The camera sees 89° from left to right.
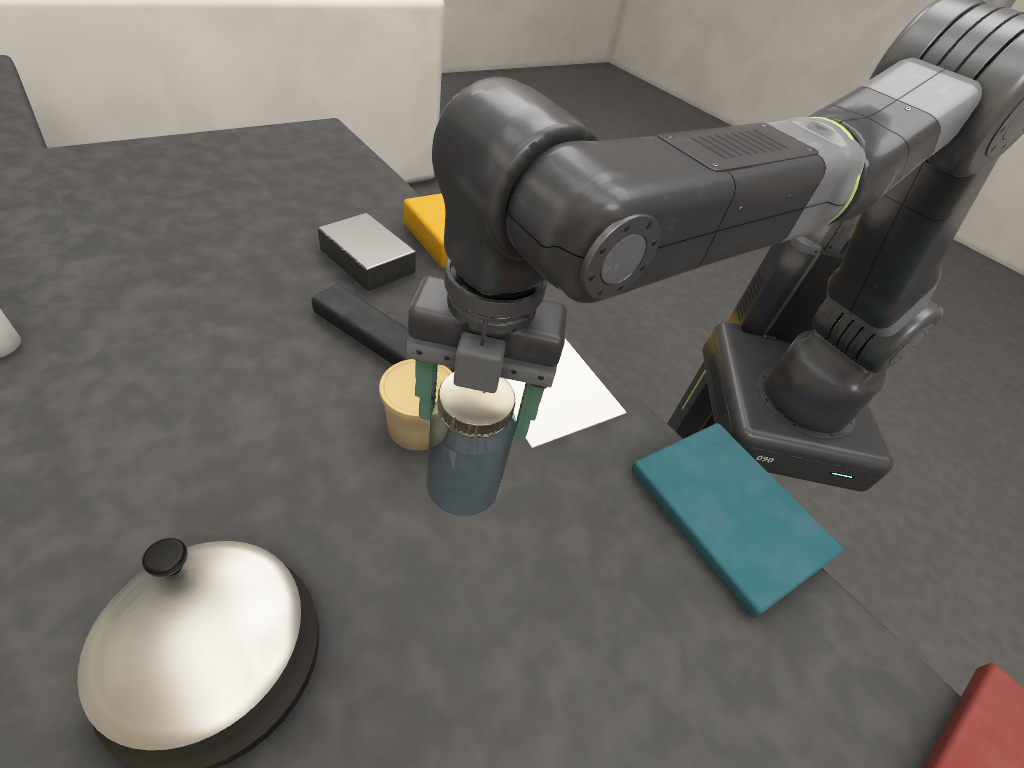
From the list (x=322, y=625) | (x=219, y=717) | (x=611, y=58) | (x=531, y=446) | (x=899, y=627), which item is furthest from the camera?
(x=611, y=58)

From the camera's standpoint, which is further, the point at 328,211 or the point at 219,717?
the point at 328,211

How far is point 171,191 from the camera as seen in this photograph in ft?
3.518

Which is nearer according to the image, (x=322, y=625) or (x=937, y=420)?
(x=322, y=625)

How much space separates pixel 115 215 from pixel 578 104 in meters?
3.841

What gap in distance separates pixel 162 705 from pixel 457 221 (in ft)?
1.518

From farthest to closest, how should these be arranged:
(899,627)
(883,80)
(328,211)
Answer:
(899,627), (328,211), (883,80)

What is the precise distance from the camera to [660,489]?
2.367 ft

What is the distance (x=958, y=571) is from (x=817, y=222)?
1938 millimetres

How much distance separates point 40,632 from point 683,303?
2.402m

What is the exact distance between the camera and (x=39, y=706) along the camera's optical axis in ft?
1.575

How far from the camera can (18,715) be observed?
0.474m

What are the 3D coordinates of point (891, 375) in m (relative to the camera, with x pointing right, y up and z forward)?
(1.687, 0.038, 2.325)

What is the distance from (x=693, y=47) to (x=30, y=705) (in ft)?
17.354

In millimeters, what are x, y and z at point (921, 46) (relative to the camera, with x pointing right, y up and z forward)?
(294, 243, 376)

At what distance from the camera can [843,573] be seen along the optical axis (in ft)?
5.257

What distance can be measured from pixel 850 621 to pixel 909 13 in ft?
13.570

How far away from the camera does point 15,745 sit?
0.459 metres

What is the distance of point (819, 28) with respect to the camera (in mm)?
3592

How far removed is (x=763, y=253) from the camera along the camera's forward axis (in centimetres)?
290.9

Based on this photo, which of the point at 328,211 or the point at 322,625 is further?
the point at 328,211

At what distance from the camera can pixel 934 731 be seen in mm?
585

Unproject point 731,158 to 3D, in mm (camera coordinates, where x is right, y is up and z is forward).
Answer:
(116, 119, 277)
